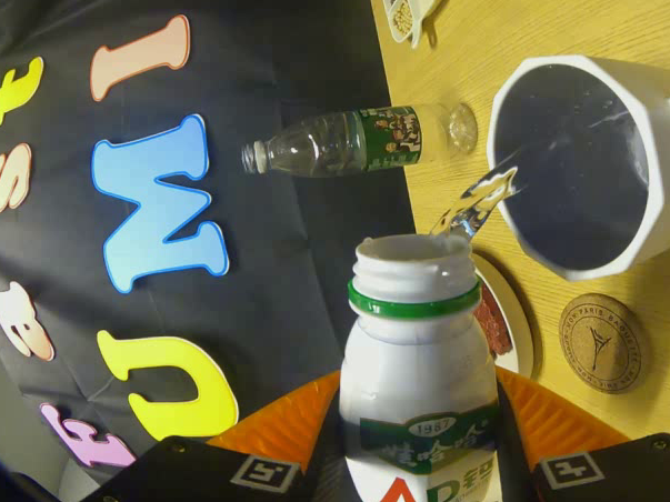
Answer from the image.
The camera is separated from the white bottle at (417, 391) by 94 mm.
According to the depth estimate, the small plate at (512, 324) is 271 mm from the camera.
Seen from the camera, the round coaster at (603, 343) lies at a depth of 185 mm.
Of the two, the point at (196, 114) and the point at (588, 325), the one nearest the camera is the point at (588, 325).
